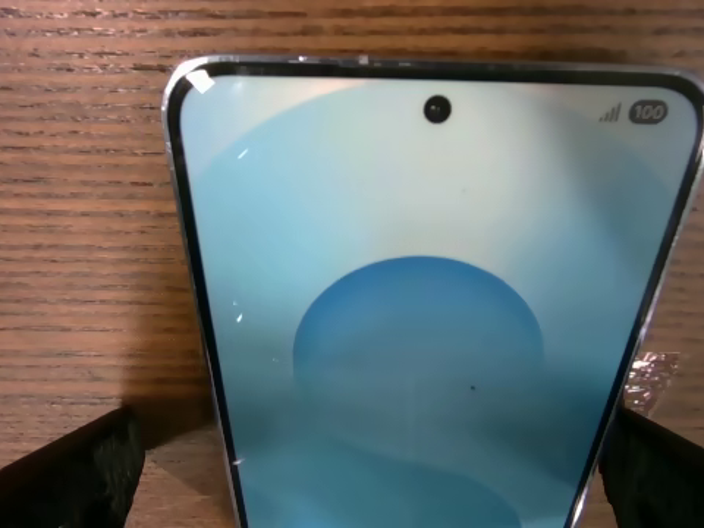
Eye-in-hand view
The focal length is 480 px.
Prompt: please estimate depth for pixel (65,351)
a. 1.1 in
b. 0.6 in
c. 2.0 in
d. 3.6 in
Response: d. 3.6 in

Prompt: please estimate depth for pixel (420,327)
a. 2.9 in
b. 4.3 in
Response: a. 2.9 in

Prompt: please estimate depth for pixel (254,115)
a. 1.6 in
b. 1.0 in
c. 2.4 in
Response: c. 2.4 in

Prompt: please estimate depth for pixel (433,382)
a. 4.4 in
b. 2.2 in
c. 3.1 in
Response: c. 3.1 in

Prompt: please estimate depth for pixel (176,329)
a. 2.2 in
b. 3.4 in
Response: b. 3.4 in

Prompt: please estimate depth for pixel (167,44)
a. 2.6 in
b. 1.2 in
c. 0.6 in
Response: a. 2.6 in

